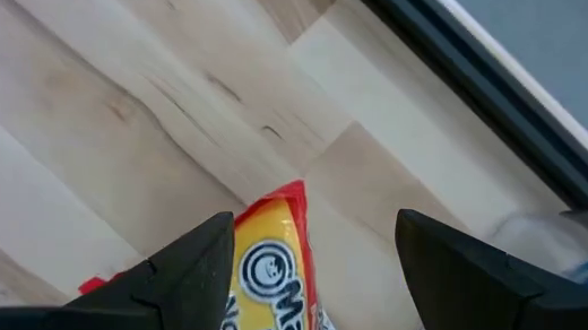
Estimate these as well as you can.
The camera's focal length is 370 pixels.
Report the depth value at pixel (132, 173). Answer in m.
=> 0.190 meters or so.
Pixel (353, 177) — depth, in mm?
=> About 204 millimeters.
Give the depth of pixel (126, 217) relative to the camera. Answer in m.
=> It's roughly 0.188 meters from the lens.
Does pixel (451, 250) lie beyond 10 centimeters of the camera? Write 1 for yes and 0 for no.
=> 0
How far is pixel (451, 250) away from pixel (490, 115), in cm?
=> Roughly 15.5 centimeters in a straight line.
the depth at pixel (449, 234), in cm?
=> It's 9.1 centimeters away.
